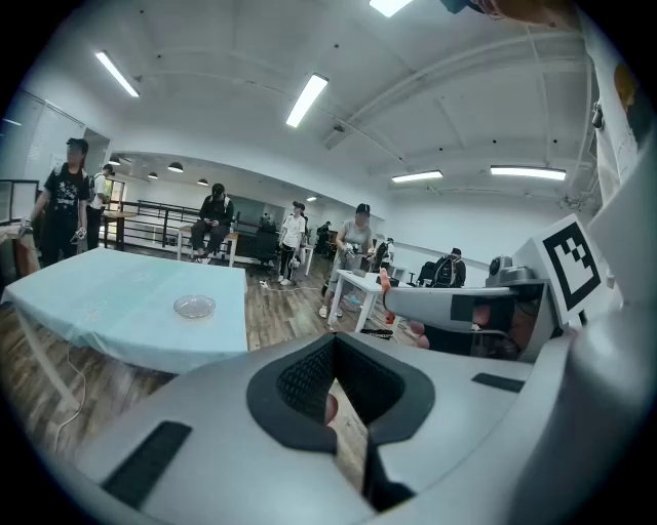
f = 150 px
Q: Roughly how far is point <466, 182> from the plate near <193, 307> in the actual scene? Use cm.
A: That's roughly 491.9cm.
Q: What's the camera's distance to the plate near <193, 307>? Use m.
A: It's 0.451m away.
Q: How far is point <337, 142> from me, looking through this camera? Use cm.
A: 307.3cm from the camera.
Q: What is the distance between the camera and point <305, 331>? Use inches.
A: 64.8in or so.
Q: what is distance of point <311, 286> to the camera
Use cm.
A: Its depth is about 306.5cm.
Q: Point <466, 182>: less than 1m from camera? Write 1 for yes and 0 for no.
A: 0
